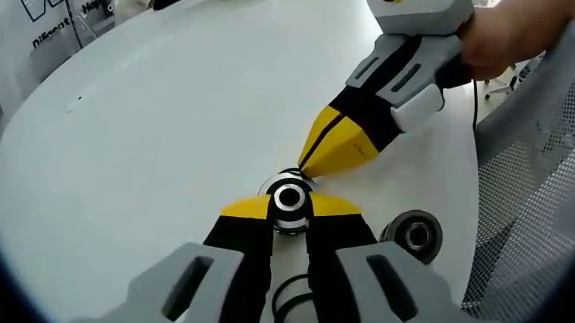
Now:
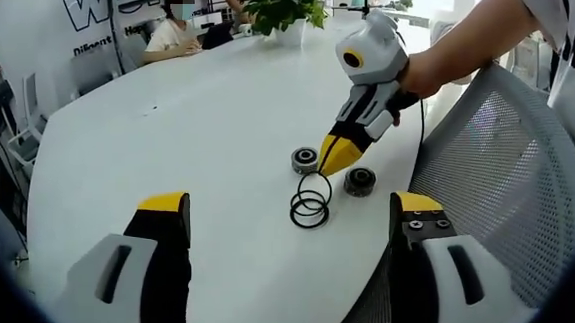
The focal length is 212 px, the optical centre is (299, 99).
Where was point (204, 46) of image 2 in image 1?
[155, 6]
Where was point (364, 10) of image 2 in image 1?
out of view
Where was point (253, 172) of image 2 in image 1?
[193, 227]
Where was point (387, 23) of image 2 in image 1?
moved
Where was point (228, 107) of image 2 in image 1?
[162, 85]
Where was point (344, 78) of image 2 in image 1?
[335, 27]
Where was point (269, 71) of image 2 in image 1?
[227, 24]
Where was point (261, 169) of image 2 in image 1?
[207, 221]
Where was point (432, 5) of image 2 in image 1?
out of view
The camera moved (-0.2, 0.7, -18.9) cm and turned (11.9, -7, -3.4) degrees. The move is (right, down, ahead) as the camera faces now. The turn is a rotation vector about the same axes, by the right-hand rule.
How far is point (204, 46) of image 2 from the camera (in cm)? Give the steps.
In image 1: (155, 6)
Lens distortion: too large to triangulate
Depth by eye ≈ 102.5 cm
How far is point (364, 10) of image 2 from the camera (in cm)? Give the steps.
In image 1: out of view, so can't triangulate
Depth by eye ≈ 194.7 cm
